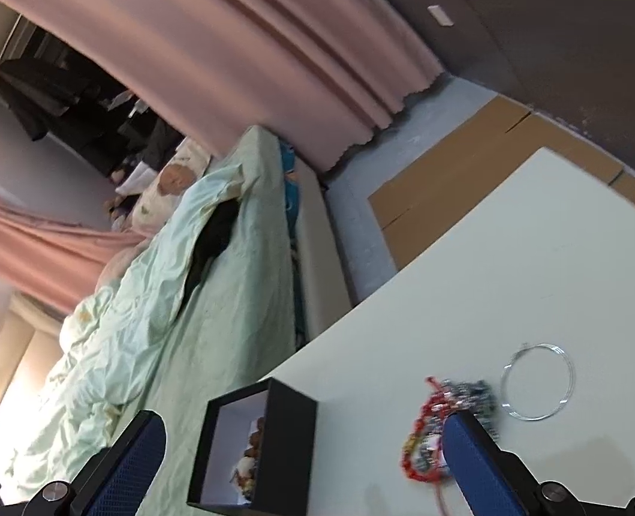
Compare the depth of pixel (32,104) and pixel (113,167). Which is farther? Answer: I'd go with pixel (113,167).
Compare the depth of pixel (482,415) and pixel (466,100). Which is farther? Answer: I'd go with pixel (466,100).
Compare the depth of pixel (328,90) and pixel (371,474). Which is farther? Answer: I'd go with pixel (328,90).
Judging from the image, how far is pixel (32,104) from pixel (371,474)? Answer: Straight line: 2.44 meters.
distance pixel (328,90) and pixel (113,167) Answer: ~1.50 meters
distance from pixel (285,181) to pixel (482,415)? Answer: About 1.10 meters.
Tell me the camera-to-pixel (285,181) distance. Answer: Looks like 1.22 meters.
